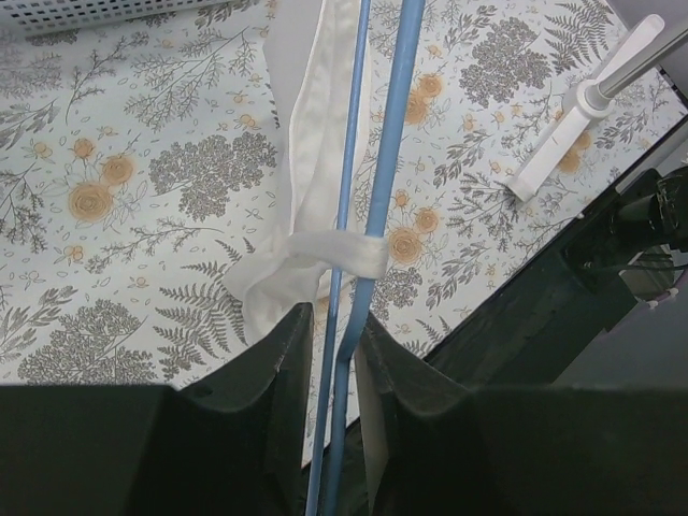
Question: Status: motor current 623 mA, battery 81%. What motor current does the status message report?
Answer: The motor current is 623 mA.

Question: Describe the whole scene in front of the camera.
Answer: A surface covered in a floral and fern pattern fills most of the view, with a crumpled white cloth lying on it. Two long blue rod-like pieces run from the top to the bottom, with a white band around them. Dark gripper fingers show at the bottom, and a white T-shaped piece with a metal tube is at the upper right.

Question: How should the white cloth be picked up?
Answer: Pinch a loose fold and lift gently.

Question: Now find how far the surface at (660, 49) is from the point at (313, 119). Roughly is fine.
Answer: Straight-line distance, the point at (313, 119) to the surface at (660, 49): 443 mm.

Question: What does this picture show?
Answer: It shows dark gripper fingers near long blue rod-like pieces and white fabric, above a surface printed with flowers and leaves.

